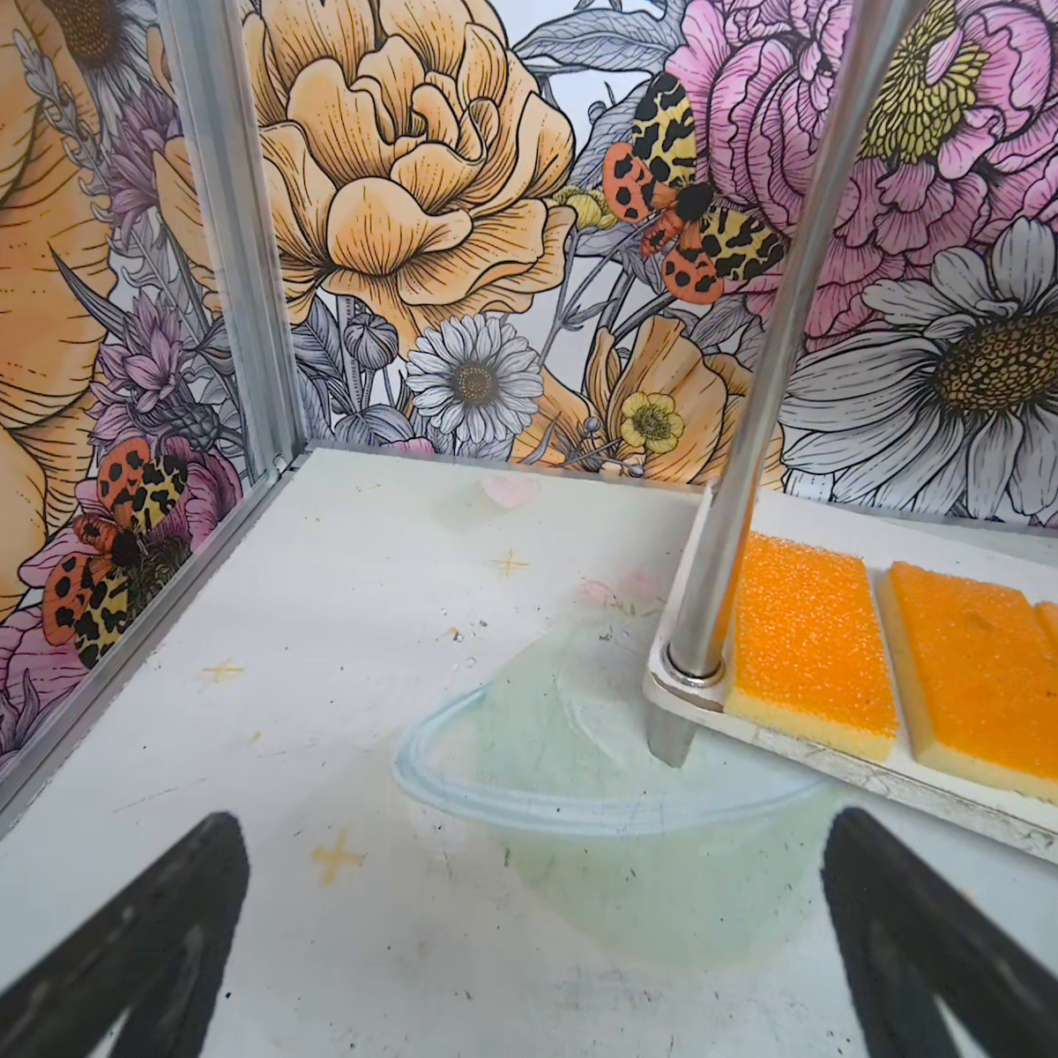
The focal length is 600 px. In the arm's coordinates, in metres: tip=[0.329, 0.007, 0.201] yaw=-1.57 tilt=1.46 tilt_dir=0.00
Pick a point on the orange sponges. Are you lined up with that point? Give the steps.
Orange sponges: pixel (809, 633)
Where the gripper would land if it went straight down: below the picture
Offset right in the picture ≈ 0.140 m
Offset up in the picture ≈ 0.158 m
Picture right, in the arm's axes = (cos(yaw), sin(yaw)) = (cos(-1.57), sin(-1.57)) = (0.001, -1.000)
Picture up, in the arm's axes = (-sin(yaw), cos(yaw)) = (1.000, 0.001)
Move = offset right × picture right + offset up × picture up = 0.140 × (0.001, -1.000) + 0.158 × (1.000, 0.001) = (0.158, -0.140) m
New position = tip + move = (0.329, 0.007) + (0.158, -0.140) = (0.487, -0.133) m
Distance to move = √(0.158² + (-0.140)²) = 0.211 m
Lined up (within 0.02 m)? 0.211 ≥ 0.02, so no
